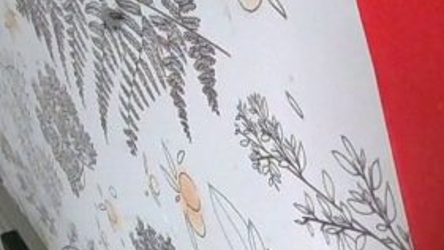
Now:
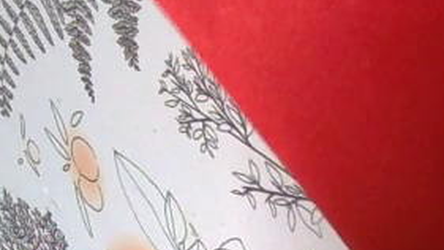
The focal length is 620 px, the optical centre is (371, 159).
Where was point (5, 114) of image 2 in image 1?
[133, 153]
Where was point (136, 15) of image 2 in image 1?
[213, 67]
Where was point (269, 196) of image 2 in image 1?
[322, 226]
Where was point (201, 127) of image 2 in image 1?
[267, 163]
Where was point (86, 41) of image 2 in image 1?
[181, 91]
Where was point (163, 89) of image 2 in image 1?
[237, 130]
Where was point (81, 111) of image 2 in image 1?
[183, 150]
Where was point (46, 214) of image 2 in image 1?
[167, 239]
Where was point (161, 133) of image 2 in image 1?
[240, 169]
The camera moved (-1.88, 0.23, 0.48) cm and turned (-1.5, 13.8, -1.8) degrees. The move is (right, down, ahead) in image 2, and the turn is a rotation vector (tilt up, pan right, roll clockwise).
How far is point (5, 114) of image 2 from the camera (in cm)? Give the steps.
In image 1: (133, 153)
Lens distortion: small
With the camera's turn undone = (133, 153) rotated by (1.5, -13.8, 1.8) degrees = (-60, 124)
Disparity in x = -60 - 5 = -65 px
Pixels from centre = -60 - 371 = -431 px
Depth = (focal length * move right - pixels from centre * move ahead) / disparity = (620 * (-1.88) - (-431) * 0.48) / (-65) = (-1165.6 - (-206.88)) / (-65) = -958.72 / (-65) = 14.7 cm
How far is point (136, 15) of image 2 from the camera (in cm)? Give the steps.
In image 1: (213, 67)
Lens distortion: small
With the camera's turn undone = (213, 67) rotated by (1.5, -13.8, 1.8) degrees = (43, 32)
Disparity in x = 43 - 136 = -93 px
Pixels from centre = 43 - 371 = -328 px
Depth = (focal length * move right - pixels from centre * move ahead) / disparity = (620 * (-1.88) - (-328) * 0.48) / (-93) = (-1165.6 - (-157.44)) / (-93) = -1008.16 / (-93) = 10.8 cm
